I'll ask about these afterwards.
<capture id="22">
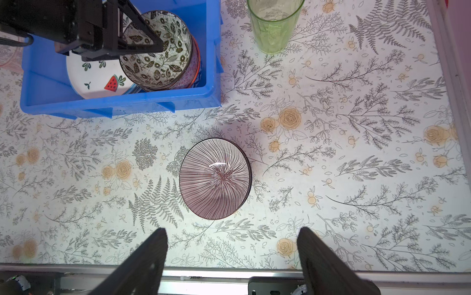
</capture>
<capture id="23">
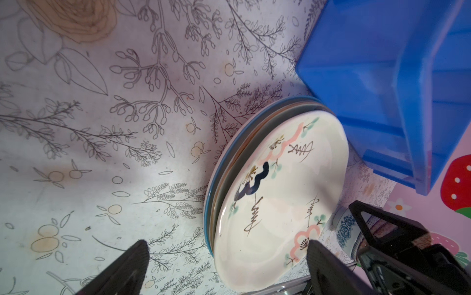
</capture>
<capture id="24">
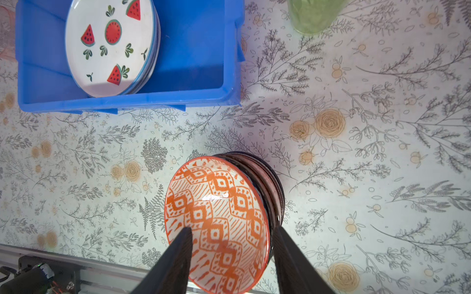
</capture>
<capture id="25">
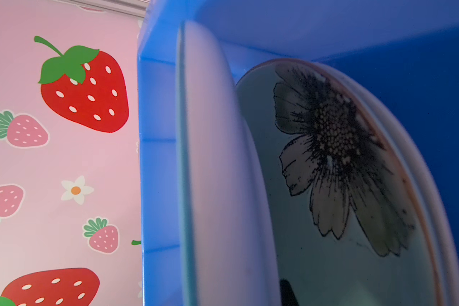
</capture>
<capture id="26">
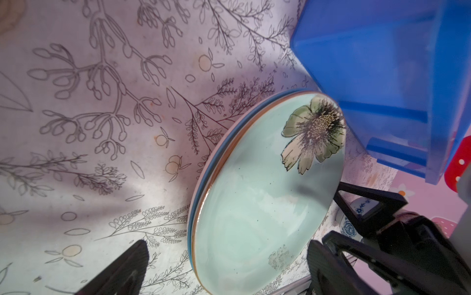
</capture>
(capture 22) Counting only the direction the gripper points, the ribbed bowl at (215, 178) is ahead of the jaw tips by 17.7 centimetres.
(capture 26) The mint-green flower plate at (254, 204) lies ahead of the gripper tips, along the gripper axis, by 6.0 centimetres.
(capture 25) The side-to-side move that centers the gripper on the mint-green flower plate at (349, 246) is 4.1 centimetres right.
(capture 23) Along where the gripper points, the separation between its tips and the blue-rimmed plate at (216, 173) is 5.3 centimetres.
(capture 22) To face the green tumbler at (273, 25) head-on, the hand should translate 6.2 centimetres right and 12.2 centimetres up.
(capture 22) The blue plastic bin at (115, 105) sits 27.6 centimetres from the gripper's fingertips.
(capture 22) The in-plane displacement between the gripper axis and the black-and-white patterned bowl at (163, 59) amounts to 12.3 centimetres left and 8.0 centimetres up.
